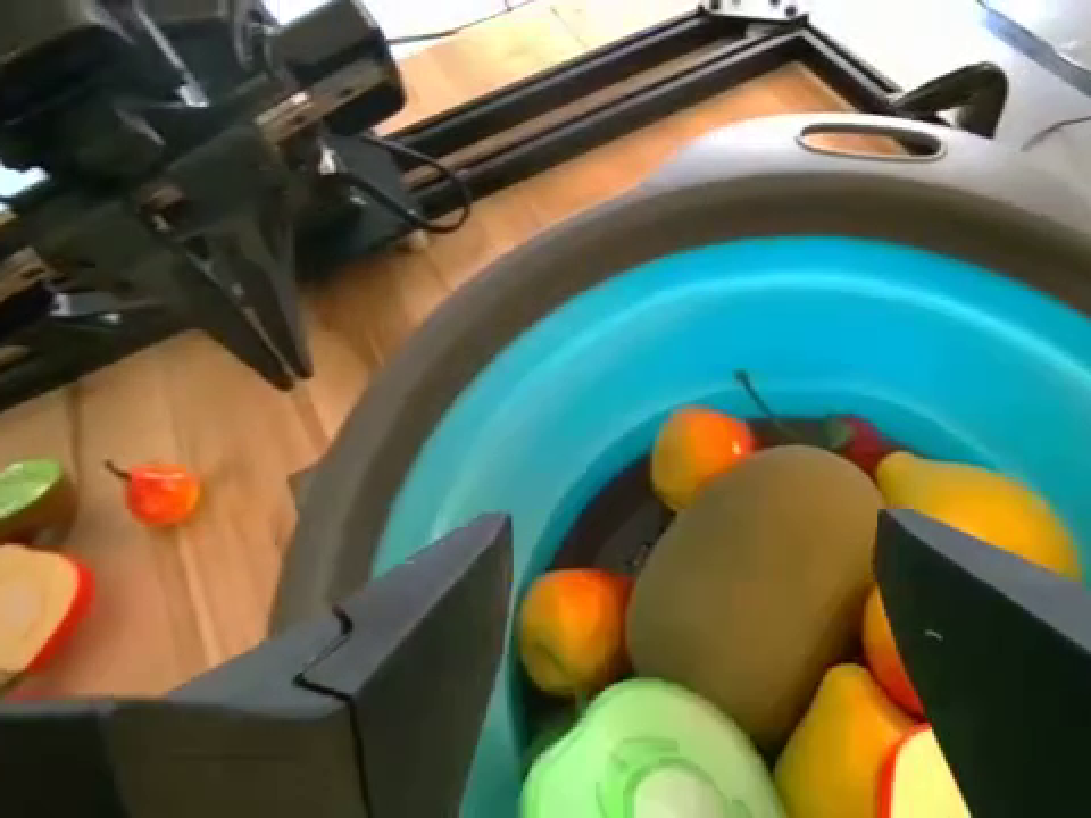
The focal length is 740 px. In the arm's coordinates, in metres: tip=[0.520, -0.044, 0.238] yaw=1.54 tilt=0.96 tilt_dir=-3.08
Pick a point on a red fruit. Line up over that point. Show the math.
Red fruit: pixel (160, 496)
Spot straight below the gripper: (723, 640)
Error right in the picture ~ -0.280 m
Error up in the picture ~ 0.123 m
Picture right, in the arm's axes = (cos(yaw), sin(yaw)) = (cos(1.54), sin(1.54)) = (0.031, 1.000)
Picture up, in the arm's axes = (-sin(yaw), cos(yaw)) = (-1.000, 0.031)
Move = error right * picture right + error up * picture up = -0.280 * (0.031, 1.000) + 0.123 * (-1.000, 0.031) = (-0.132, -0.276) m
New position = tip + move = (0.520, -0.044) + (-0.132, -0.276) = (0.388, -0.320) m
Distance to move = sqrt((-0.132)**2 + (-0.276)**2) = 0.306 m
Lined up before the move (within 0.02 m)? 0.306 >= 0.02, so no
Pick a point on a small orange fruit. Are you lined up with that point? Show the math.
Small orange fruit: pixel (705, 439)
Spot straight below the gripper: (723, 640)
Error right in the picture ~ -0.002 m
Error up in the picture ~ 0.057 m
Picture right, in the arm's axes = (cos(yaw), sin(yaw)) = (cos(1.54), sin(1.54)) = (0.031, 1.000)
Picture up, in the arm's axes = (-sin(yaw), cos(yaw)) = (-1.000, 0.031)
Move = error right * picture right + error up * picture up = -0.002 * (0.031, 1.000) + 0.057 * (-1.000, 0.031) = (-0.057, 0.000) m
New position = tip + move = (0.520, -0.044) + (-0.057, 0.000) = (0.463, -0.044) m
Distance to move = sqrt((-0.057)**2 + 0.000**2) = 0.057 m
Lined up (within 0.02 m)? 0.057 >= 0.02, so no
